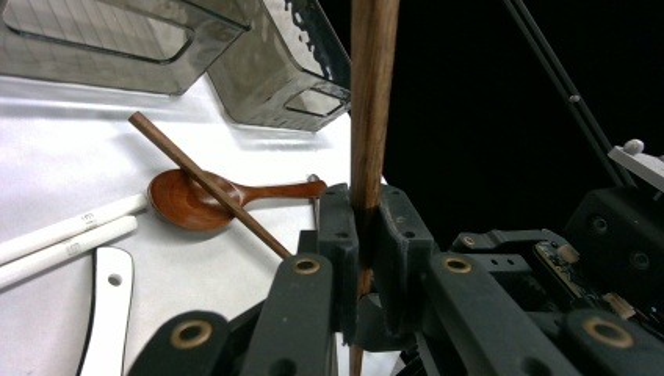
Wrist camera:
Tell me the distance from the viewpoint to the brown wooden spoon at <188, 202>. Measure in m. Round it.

0.20 meters

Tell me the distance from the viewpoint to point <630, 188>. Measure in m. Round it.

0.14 meters

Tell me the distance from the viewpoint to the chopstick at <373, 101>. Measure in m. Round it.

0.08 meters

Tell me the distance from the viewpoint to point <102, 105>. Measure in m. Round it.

0.20 meters

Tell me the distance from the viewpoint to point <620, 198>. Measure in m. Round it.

0.14 meters

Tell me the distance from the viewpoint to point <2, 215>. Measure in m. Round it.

0.14 meters

